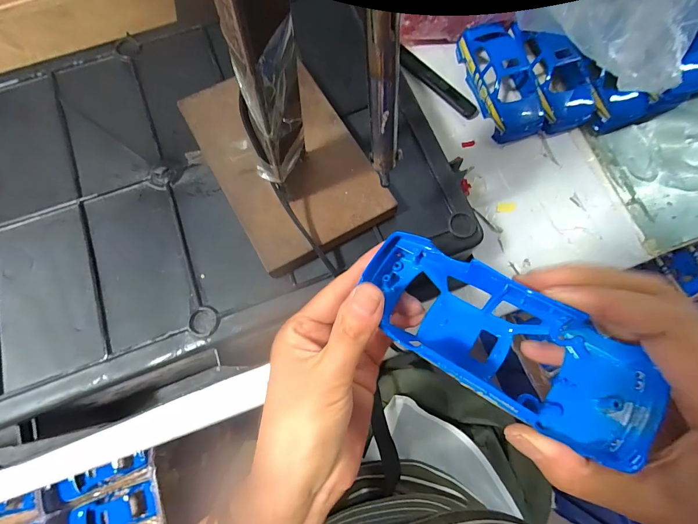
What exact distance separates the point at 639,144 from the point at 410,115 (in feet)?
0.91

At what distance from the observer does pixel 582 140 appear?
36.9 centimetres

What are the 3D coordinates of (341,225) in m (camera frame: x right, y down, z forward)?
(-0.005, -0.025, 0.233)

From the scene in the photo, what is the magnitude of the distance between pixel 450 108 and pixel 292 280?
0.902 ft

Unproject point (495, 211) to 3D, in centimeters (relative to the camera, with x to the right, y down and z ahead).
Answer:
(14.9, -5.1, 35.0)

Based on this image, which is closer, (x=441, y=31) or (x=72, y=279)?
(x=72, y=279)

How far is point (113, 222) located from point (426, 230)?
0.23 m

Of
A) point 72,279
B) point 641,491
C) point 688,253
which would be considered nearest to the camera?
point 641,491

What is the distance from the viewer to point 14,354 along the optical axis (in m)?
0.23

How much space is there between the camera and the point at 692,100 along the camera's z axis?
389mm

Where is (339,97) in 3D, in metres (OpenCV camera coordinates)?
(-0.008, -0.132, 0.276)

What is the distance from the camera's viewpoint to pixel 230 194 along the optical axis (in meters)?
0.24

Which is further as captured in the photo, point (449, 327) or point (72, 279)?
point (72, 279)

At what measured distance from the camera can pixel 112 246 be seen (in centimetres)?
24.8

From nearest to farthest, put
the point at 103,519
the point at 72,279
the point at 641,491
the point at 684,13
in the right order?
the point at 641,491, the point at 72,279, the point at 684,13, the point at 103,519

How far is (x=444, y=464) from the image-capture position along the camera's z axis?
387 mm

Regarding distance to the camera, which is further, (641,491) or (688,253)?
(688,253)

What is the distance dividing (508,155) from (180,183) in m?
0.32

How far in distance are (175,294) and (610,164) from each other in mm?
433

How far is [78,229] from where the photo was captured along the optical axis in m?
0.25

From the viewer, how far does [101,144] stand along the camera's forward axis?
267 mm

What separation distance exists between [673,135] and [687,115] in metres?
0.04

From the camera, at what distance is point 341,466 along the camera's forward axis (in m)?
0.17
